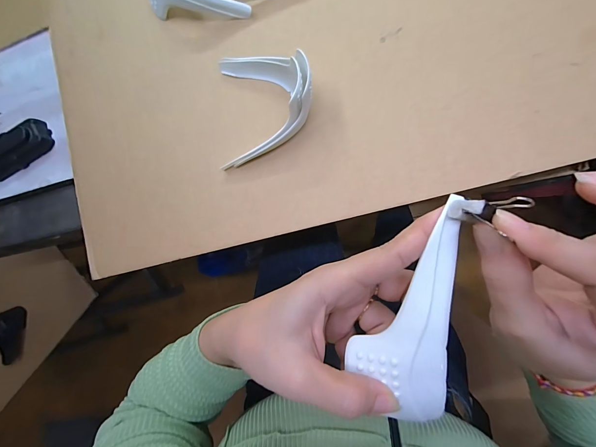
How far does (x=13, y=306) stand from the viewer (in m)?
0.73

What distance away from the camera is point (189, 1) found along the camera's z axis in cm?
25.8

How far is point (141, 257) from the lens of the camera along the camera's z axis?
0.28 m

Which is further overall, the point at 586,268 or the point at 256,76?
the point at 256,76

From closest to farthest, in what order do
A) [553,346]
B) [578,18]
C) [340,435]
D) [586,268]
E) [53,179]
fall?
[586,268], [553,346], [340,435], [578,18], [53,179]

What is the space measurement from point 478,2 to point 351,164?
17.9 centimetres

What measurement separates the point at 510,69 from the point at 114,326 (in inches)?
60.39

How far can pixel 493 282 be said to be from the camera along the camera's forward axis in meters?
0.15

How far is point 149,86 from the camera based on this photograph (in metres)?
0.28

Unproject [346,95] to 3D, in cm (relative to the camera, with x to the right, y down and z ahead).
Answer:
(4.5, -12.0, 26.3)

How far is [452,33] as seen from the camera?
0.814 ft

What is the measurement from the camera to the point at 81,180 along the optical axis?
0.953ft

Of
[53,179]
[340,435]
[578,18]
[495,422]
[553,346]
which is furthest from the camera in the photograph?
[495,422]

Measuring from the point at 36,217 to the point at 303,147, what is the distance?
0.44 m

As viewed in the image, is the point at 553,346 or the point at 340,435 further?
the point at 340,435

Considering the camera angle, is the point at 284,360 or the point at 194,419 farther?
the point at 194,419

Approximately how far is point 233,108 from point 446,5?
0.700 ft

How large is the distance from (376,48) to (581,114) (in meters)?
0.18

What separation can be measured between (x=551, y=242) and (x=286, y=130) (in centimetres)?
19.1

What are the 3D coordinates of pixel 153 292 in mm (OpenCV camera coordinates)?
(-619, 293, 1210)

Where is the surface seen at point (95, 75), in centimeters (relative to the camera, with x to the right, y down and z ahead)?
(-21.1, -15.5, 28.4)

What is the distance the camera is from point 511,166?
23.9 centimetres

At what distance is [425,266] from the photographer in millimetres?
154
